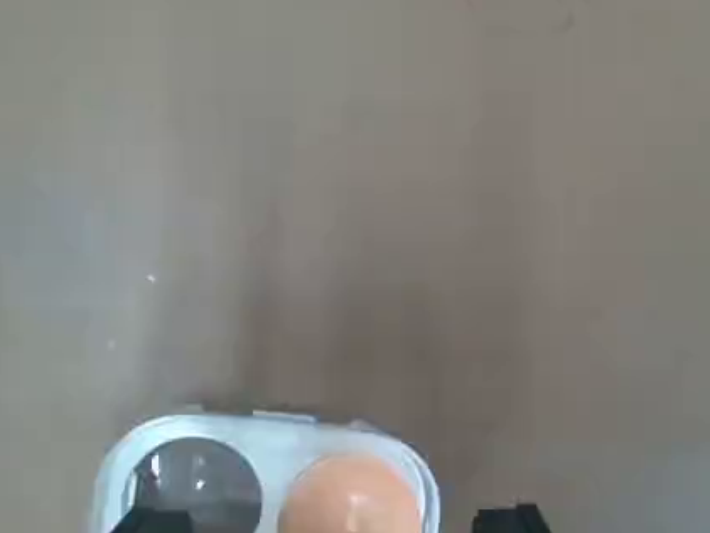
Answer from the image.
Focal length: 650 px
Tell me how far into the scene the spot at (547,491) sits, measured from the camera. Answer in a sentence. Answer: It's roughly 237 mm from the lens.
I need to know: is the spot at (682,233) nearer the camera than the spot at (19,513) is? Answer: no
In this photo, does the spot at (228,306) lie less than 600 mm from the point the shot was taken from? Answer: yes
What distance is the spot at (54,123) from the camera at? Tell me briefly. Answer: Estimated at 221 mm.
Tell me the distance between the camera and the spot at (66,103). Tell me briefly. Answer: Looks like 222 mm.
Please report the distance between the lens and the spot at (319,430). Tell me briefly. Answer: 195 mm from the camera.
